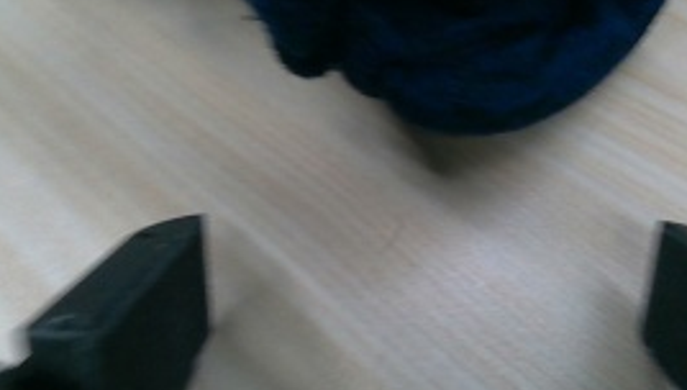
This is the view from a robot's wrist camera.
Operator: Now determine: pixel x=329, y=268 or pixel x=270, y=55, which is farther from the camera?
Robot: The more distant is pixel x=270, y=55.
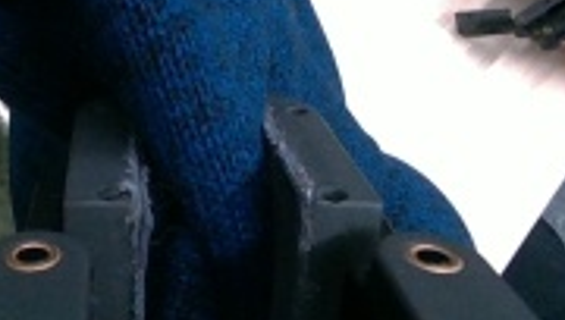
Operator: Now determine: pixel x=262, y=312 or pixel x=4, y=174, which is farther from the camera?
Robot: The more distant is pixel x=4, y=174.
